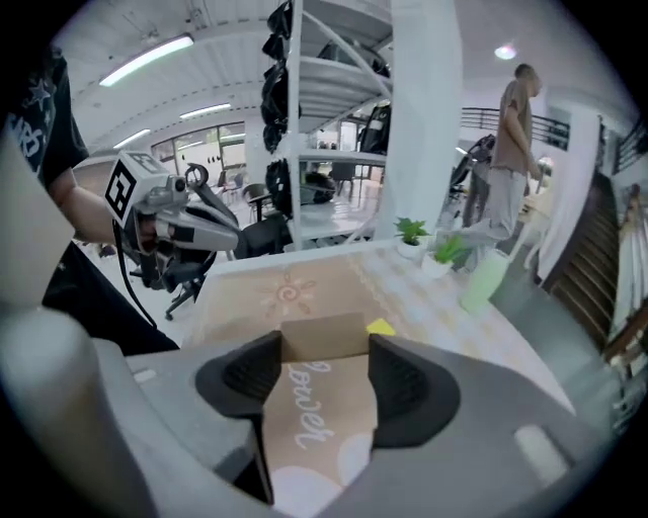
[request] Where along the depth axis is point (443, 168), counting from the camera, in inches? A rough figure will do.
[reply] Approximately 21 in.
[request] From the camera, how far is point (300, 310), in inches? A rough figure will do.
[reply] That's 10 in.
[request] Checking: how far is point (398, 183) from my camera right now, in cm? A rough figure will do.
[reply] Depth: 62 cm.
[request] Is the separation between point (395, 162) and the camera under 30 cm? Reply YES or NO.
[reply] NO.
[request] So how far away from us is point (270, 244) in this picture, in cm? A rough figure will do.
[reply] The depth is 110 cm.
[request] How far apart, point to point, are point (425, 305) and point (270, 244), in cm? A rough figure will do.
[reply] Around 106 cm, point to point.
